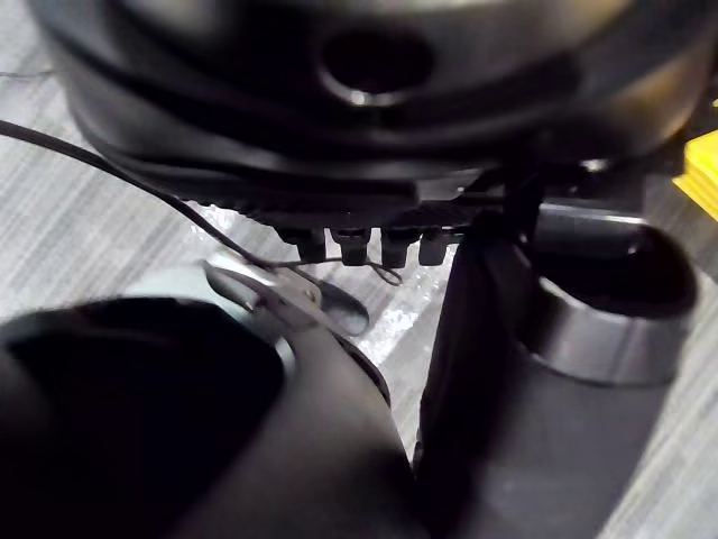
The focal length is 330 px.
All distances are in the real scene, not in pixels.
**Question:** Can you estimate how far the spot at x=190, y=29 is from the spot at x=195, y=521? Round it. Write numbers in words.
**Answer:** Two inches.

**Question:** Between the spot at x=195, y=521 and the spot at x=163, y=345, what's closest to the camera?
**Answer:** The spot at x=195, y=521.

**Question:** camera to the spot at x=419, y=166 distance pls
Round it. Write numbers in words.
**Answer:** Two inches.

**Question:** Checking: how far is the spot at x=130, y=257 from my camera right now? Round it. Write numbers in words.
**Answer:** Twenty-four inches.

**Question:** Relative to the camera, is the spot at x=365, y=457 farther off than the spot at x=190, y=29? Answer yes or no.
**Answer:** Yes.

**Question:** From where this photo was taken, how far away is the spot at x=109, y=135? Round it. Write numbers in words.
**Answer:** Two inches.

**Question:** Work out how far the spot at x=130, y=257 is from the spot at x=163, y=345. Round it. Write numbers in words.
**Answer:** Twenty-seven inches.

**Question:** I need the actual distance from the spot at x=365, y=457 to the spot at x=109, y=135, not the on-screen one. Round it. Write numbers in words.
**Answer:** Three inches.

